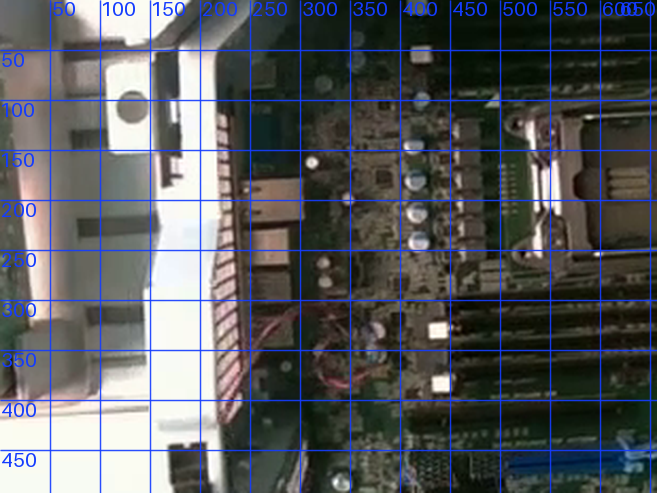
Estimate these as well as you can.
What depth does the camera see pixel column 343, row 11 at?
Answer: Measured from the camera, pixel column 343, row 11 is 35.5 cm away.
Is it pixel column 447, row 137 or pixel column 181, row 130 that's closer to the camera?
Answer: Between pixel column 181, row 130 and pixel column 447, row 137, the nearer to the camera turns out to be pixel column 181, row 130.
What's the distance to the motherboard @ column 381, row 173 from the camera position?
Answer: The distance from the camera to the motherboard @ column 381, row 173 comes out to 35.8 cm.
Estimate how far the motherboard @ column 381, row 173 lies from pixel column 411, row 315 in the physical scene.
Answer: Going straight from pixel column 411, row 315 to the motherboard @ column 381, row 173 covers 6.3 cm.
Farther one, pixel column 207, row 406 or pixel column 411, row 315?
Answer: Of pixel column 207, row 406 and pixel column 411, row 315, the one farther from the camera is pixel column 411, row 315.
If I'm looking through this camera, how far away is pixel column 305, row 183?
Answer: The depth of pixel column 305, row 183 is 34.2 cm.
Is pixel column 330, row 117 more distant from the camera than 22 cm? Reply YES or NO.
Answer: YES.
